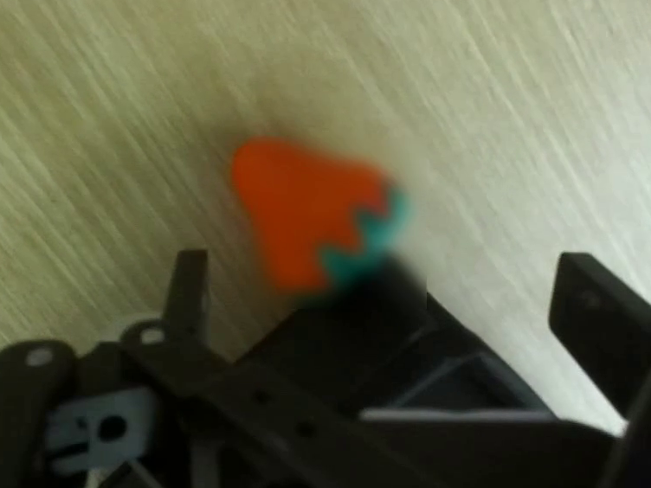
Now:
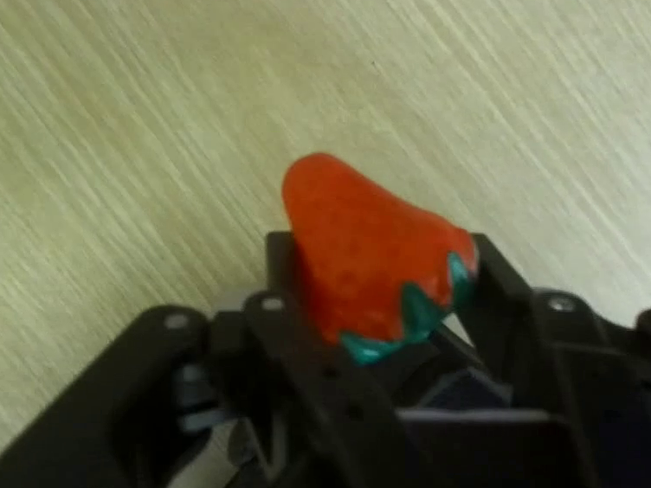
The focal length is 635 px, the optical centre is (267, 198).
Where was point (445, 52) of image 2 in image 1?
out of view
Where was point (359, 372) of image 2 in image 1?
on the gripper
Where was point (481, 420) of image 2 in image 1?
on the gripper
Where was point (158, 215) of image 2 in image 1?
[50, 148]
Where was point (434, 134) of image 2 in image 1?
[398, 67]
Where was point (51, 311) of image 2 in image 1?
out of view
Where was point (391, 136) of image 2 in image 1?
[348, 65]
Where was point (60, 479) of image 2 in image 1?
on the gripper
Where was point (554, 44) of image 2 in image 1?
out of view
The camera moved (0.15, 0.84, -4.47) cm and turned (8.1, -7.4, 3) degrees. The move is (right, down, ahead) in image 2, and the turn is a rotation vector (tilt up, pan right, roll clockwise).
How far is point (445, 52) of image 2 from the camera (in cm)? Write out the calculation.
Same point in image 1: out of view, so can't triangulate
Depth ≈ 23.4 cm
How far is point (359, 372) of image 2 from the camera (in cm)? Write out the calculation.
Same point in image 1: it moves with the camera, so can't triangulate
Depth ≈ 9.7 cm
